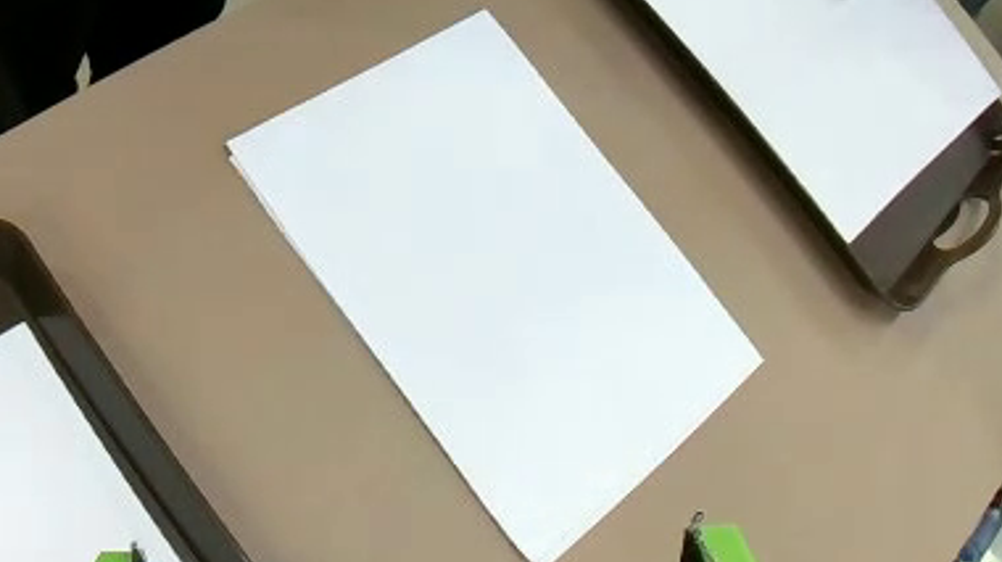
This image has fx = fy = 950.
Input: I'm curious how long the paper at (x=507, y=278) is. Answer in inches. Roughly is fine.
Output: about 12 inches
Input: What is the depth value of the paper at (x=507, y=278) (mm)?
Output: about 564 millimetres
